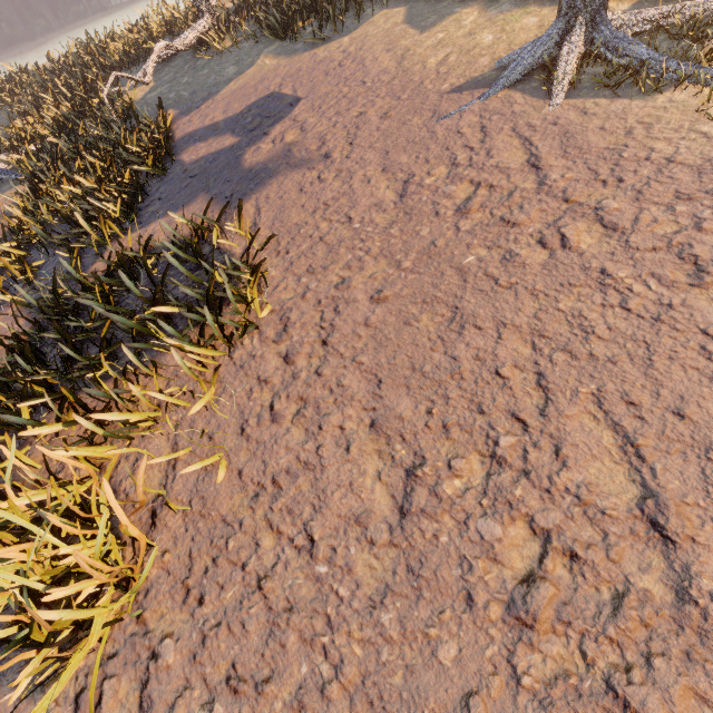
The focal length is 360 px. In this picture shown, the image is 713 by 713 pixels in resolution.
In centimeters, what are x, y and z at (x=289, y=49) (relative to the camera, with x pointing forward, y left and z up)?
(1157, 219, 996)

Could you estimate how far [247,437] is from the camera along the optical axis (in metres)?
4.42

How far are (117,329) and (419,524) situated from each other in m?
6.18

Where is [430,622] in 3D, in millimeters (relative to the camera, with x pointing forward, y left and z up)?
(2965, -616, -2210)

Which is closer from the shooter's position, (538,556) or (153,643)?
(538,556)

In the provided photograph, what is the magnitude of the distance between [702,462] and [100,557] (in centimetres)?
565

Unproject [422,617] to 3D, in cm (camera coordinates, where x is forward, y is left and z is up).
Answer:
(299, -56, -219)

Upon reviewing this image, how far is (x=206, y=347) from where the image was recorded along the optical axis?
528 cm

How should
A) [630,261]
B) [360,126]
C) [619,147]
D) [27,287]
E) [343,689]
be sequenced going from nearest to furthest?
[343,689]
[630,261]
[619,147]
[360,126]
[27,287]

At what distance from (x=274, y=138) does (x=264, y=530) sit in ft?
28.9

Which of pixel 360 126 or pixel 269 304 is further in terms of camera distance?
pixel 360 126

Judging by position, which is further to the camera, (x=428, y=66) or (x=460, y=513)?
(x=428, y=66)

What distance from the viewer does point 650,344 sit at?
3.63 metres

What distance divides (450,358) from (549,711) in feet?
9.90

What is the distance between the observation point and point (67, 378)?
5.89m

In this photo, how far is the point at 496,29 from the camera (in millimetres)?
7949

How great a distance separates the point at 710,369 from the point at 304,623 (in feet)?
14.5

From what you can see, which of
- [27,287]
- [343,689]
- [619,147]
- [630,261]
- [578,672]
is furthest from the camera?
[27,287]

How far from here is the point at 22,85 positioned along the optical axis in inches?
672

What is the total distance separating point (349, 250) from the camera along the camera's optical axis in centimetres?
580

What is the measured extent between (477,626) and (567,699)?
2.21 feet

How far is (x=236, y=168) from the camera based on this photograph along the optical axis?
8.53 m

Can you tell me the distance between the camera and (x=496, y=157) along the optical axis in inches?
231
